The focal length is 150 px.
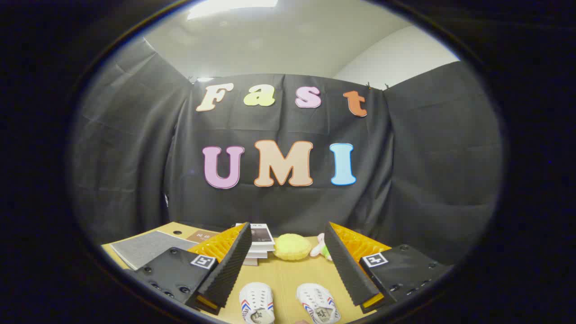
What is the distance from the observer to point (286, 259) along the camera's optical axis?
0.487 metres

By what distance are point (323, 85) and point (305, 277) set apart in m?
1.361

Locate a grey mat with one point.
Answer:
(146, 248)

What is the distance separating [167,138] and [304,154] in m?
1.050

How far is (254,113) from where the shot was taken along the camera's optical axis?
931 mm

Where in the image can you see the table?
(283, 279)

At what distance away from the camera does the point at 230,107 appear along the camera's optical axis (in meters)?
0.924

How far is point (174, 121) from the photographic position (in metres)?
0.851

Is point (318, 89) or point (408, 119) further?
point (318, 89)

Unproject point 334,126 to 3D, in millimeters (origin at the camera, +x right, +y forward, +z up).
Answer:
(299, 956, 327)

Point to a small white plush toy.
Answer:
[321, 246]

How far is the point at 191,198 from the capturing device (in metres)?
0.833

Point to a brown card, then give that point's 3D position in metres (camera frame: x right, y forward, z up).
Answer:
(200, 235), at (-0.450, 0.554, -0.385)

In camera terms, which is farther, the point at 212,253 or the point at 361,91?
the point at 361,91

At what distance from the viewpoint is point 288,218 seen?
2.941 ft

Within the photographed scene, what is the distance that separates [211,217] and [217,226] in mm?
79

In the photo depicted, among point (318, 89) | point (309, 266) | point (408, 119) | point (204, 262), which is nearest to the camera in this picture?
point (204, 262)

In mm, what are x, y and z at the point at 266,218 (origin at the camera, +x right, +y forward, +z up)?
(-158, 884, -367)

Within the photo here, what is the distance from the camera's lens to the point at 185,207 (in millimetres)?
818

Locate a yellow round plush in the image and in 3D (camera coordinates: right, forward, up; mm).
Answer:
(292,246), at (5, 509, -360)

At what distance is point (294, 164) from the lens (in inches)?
36.38

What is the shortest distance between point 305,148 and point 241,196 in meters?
0.538
